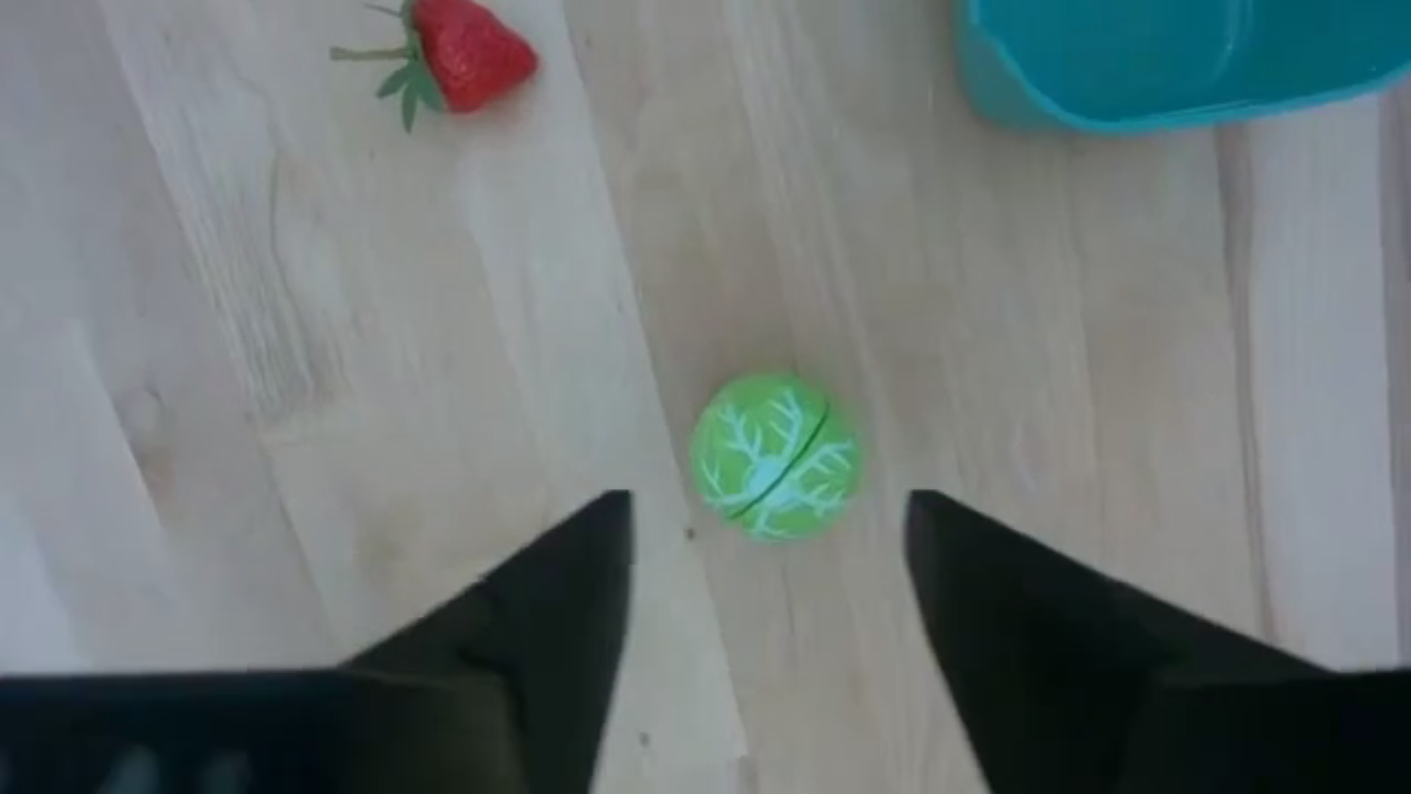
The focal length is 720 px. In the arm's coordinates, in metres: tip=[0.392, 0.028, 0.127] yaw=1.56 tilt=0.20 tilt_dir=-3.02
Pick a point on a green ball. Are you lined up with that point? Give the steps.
Green ball: at (777, 451)
Going straight down, the gripper lands at: (758, 423)
Offset right in the picture ≈ 0.005 m
Offset up in the picture ≈ -0.007 m
Picture right, in the arm's axes = (cos(yaw), sin(yaw)) = (cos(1.56), sin(1.56)) = (0.011, 1.000)
Picture up, in the arm's axes = (-sin(yaw), cos(yaw)) = (-1.000, 0.011)
Move = offset right × picture right + offset up × picture up = 0.005 × (0.011, 1.000) + (-0.007) × (-1.000, 0.011) = (0.007, 0.005) m
Target = tip + move = (0.392, 0.028) + (0.007, 0.005) = (0.399, 0.033) m
Distance to move = √(0.007² + 0.005²) = 0.009 m
Lined up (within 0.02 m)? 0.009 < 0.02, so yes
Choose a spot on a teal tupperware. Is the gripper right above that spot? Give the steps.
Teal tupperware: at (1114, 67)
Going straight down, the gripper lands at: (758, 423)
Offset right in the picture ≈ 0.108 m
Offset up in the picture ≈ 0.103 m
Picture right, in the arm's axes = (cos(yaw), sin(yaw)) = (cos(1.56), sin(1.56)) = (0.011, 1.000)
Picture up, in the arm's axes = (-sin(yaw), cos(yaw)) = (-1.000, 0.011)
Move = offset right × picture right + offset up × picture up = 0.108 × (0.011, 1.000) + 0.103 × (-1.000, 0.011) = (-0.102, 0.109) m
Target = tip + move = (0.392, 0.028) + (-0.102, 0.109) = (0.290, 0.137) m
Distance to move = √((-0.102)² + 0.109²) = 0.149 m
Lined up (within 0.02 m)? 0.149 ≥ 0.02, so no
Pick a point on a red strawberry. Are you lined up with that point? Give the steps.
Red strawberry: at (468, 56)
Going straight down, the gripper lands at: (758, 423)
Offset right in the picture ≈ -0.080 m
Offset up in the picture ≈ 0.102 m
Picture right, in the arm's axes = (cos(yaw), sin(yaw)) = (cos(1.56), sin(1.56)) = (0.011, 1.000)
Picture up, in the arm's axes = (-sin(yaw), cos(yaw)) = (-1.000, 0.011)
Move = offset right × picture right + offset up × picture up = -0.080 × (0.011, 1.000) + 0.102 × (-1.000, 0.011) = (-0.103, -0.079) m
Target = tip + move = (0.392, 0.028) + (-0.103, -0.079) = (0.289, -0.051) m
Distance to move = √((-0.103)² + (-0.079)²) = 0.130 m
Lined up (within 0.02 m)? 0.130 ≥ 0.02, so no
